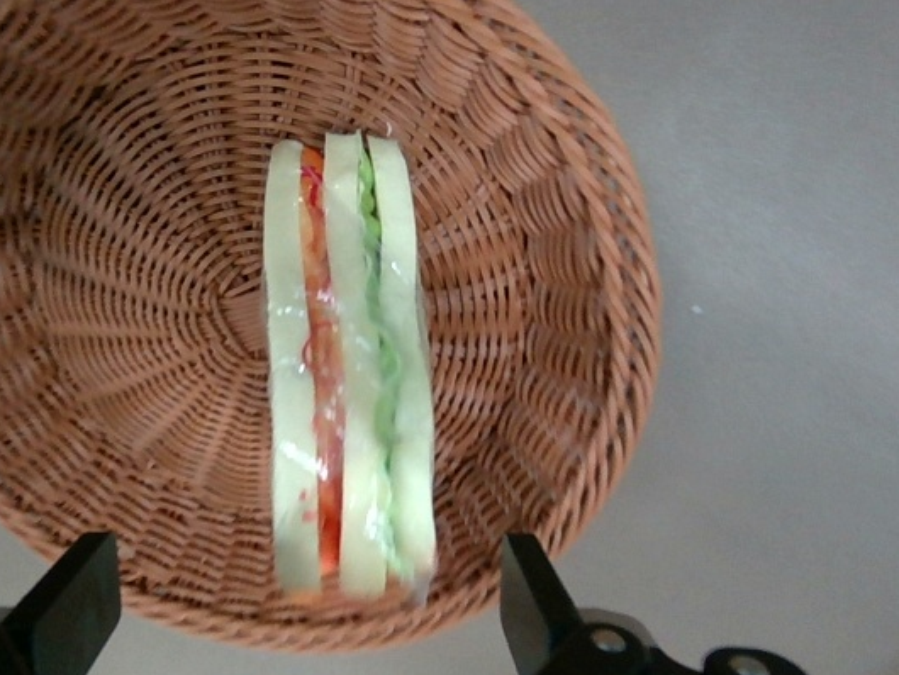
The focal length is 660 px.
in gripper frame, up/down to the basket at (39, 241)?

7.1 centimeters up

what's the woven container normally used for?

it's normally used for holding or carrying things like food.

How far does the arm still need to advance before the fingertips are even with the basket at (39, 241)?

Roughly 13.3 centimeters

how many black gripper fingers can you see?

there are two black gripper fingers.

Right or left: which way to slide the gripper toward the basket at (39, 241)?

Left

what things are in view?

a wrapped sandwich, a wicker basket and a black gripper

